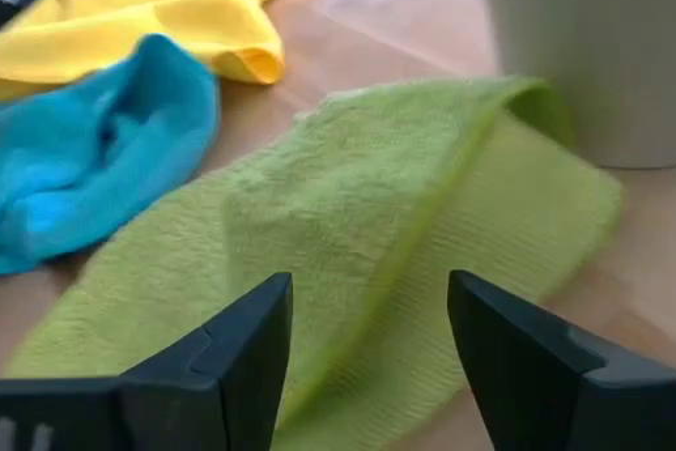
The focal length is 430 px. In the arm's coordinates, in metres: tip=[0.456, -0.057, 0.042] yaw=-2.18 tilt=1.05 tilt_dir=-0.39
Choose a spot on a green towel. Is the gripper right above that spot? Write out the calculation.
Green towel: pixel (415, 184)
Spot straight below the gripper: (377, 294)
Offset right in the image ≈ 0.016 m
Offset up in the image ≈ 0.024 m
Image right, in the arm's axes = (cos(yaw), sin(yaw)) = (cos(-2.18), sin(-2.18)) = (-0.572, -0.820)
Image up, in the arm's axes = (-sin(yaw), cos(yaw)) = (0.820, -0.572)
Move = offset right · image right + offset up · image up = 0.016 · (-0.572, -0.820) + 0.024 · (0.820, -0.572) = (0.011, -0.027) m
Target = tip + move = (0.456, -0.057) + (0.011, -0.027) = (0.467, -0.084) m
Distance to move = √(0.011² + (-0.027)²) = 0.029 m
Lined up (within 0.02 m)? 0.029 ≥ 0.02, so no
